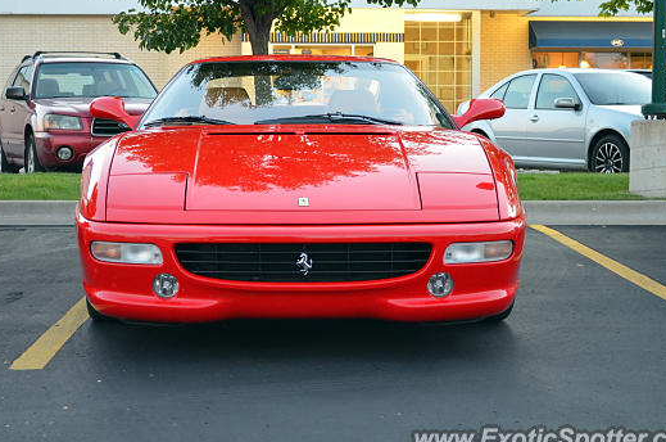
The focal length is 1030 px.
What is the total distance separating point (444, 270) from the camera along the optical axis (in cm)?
428

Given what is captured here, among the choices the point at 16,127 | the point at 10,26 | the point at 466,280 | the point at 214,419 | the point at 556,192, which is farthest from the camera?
the point at 10,26

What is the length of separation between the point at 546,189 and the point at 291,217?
6772 mm

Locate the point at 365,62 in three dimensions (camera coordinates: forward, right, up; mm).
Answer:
(6141, 191, 942)

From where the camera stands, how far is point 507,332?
198 inches

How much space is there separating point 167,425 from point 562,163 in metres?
10.6

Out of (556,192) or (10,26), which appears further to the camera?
(10,26)

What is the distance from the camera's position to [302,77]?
5.90 meters

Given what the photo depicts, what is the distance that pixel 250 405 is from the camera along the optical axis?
3.82 m

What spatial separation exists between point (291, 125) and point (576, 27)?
22474mm

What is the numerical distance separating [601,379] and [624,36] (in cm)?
2351

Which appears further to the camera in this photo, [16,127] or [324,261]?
[16,127]

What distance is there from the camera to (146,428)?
356cm

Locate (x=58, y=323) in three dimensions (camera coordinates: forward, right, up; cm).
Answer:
(520, -139, -51)

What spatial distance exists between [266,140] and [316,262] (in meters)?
0.95

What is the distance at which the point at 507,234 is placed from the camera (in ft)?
14.4

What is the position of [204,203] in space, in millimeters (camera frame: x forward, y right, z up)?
(4282, -532, 72)

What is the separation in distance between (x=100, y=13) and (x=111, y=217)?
2242 centimetres

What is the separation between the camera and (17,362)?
443cm

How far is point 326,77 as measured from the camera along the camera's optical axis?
5.88m

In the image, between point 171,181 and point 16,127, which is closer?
point 171,181

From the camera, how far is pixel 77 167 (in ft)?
40.7

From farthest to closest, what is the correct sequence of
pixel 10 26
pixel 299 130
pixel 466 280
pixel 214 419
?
1. pixel 10 26
2. pixel 299 130
3. pixel 466 280
4. pixel 214 419
